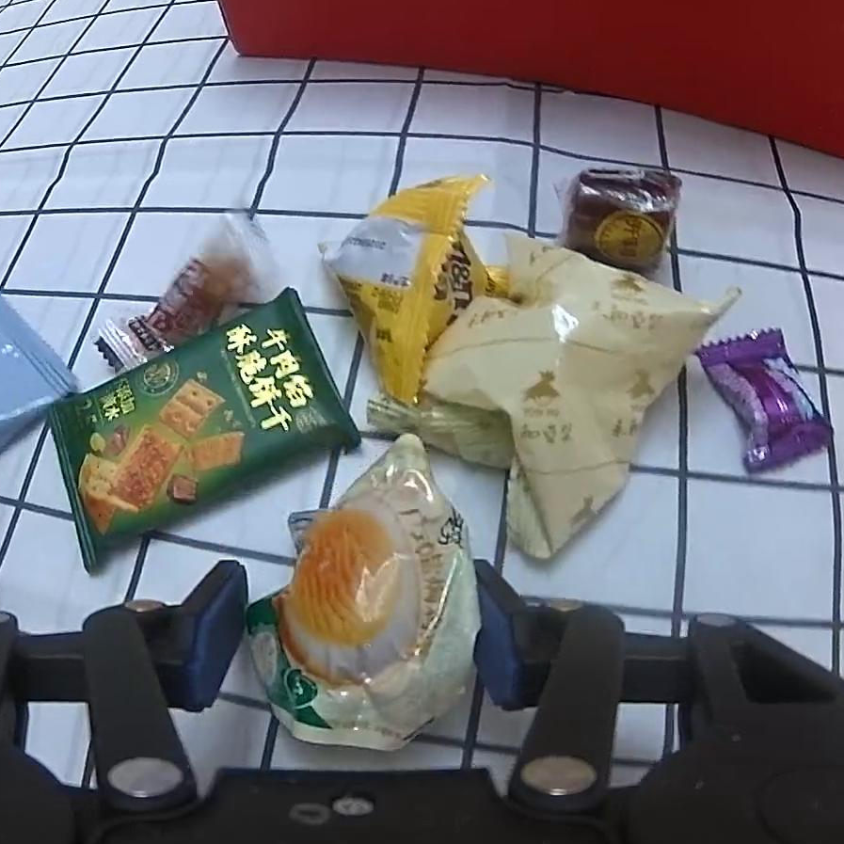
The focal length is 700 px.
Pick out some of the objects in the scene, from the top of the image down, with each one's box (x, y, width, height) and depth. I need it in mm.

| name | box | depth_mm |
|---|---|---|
| dark brown wrapped candy | [562, 167, 118, 107] | 180 |
| yellow snack packet | [322, 176, 174, 228] | 176 |
| clear wrapped brown candy | [96, 211, 177, 162] | 206 |
| beige snack packet | [424, 234, 316, 325] | 155 |
| green biscuit packet | [49, 289, 310, 282] | 190 |
| purple wrapped candy | [695, 328, 137, 144] | 178 |

